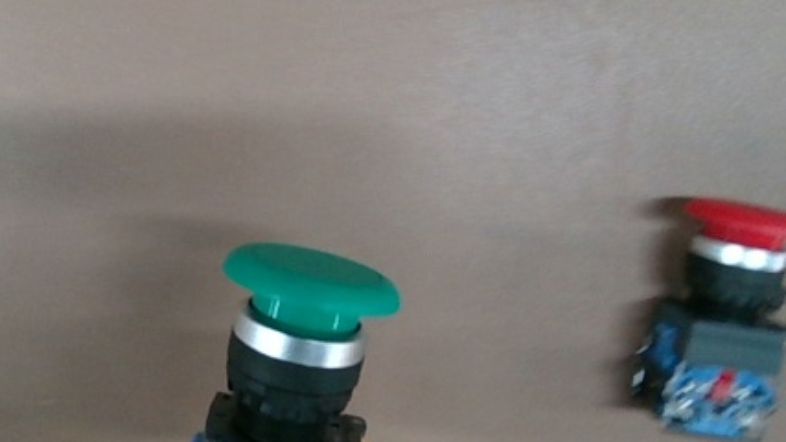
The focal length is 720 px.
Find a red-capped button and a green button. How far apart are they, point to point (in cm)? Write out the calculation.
Red-capped button: pixel (731, 220), depth ≈ 22.4 cm
Green button: pixel (313, 293), depth ≈ 14.8 cm
Difference across the image ≈ 13.3 cm
Depth difference = 22.4 - 14.8 = 7.6 cm
Distance = √(difference across the image² + depth difference²) = √(13.3² + 7.6²) = 15.3 cm
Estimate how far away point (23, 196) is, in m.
0.26
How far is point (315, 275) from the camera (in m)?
0.15
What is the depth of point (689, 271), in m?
0.24
